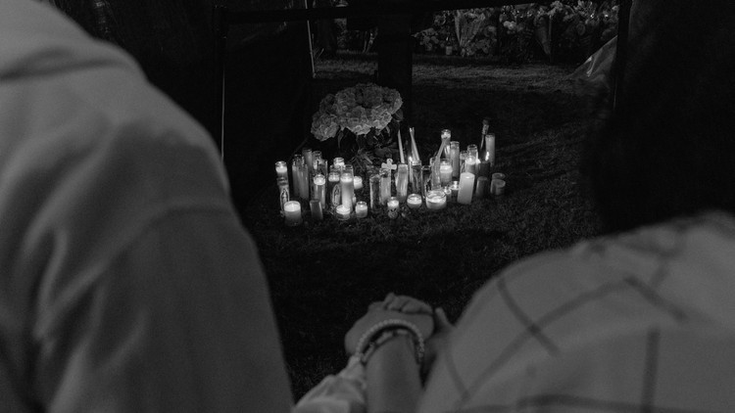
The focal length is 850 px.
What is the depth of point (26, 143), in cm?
108.0
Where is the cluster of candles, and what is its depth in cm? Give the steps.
Pixel: (387, 182)
Edges: (279, 194), (503, 174)
Size in the image = √((503 − 279)² + (194 − 174)²) = 225 px
Real size ≈ 92.8 cm
Depth = focal length × real size / size in the image = 850 × 92.8 / 225 = 350.6 cm
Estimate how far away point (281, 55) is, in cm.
438.8
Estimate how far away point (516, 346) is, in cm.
116.3
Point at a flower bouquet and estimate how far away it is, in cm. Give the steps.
Pixel: (361, 123)
Edges: (314, 114), (397, 130)
Size in the image = √((397 − 314)² + (130 − 114)²) = 85 px
Real size ≈ 36.9 cm
Depth = focal length × real size / size in the image = 850 × 36.9 / 85 = 369.0 cm
